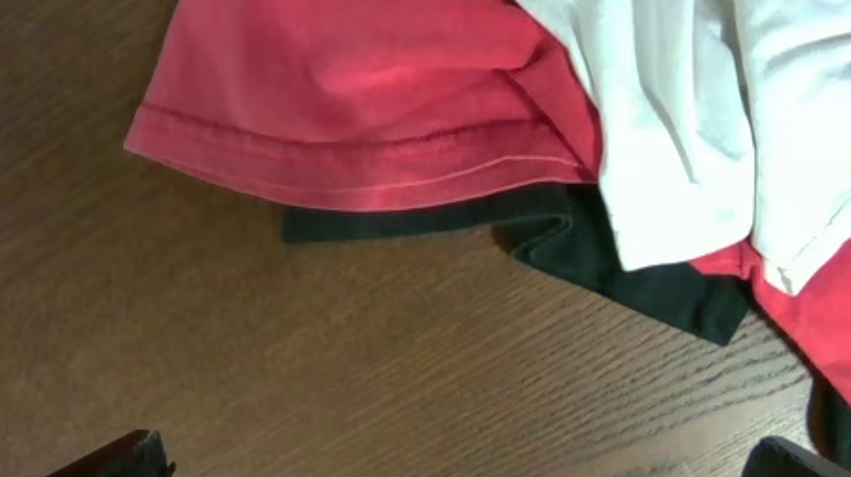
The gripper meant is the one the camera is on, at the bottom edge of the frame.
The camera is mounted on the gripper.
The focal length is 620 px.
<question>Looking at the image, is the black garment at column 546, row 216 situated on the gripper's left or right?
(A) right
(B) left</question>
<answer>A</answer>
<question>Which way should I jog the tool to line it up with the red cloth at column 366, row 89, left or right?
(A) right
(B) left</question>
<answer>B</answer>
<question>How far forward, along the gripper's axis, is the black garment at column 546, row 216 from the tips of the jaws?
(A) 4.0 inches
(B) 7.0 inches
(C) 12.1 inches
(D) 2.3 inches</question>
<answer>A</answer>
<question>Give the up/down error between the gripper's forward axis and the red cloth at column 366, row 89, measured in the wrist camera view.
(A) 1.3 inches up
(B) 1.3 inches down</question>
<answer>A</answer>
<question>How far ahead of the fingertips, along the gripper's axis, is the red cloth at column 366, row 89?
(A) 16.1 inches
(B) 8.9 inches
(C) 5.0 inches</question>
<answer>C</answer>
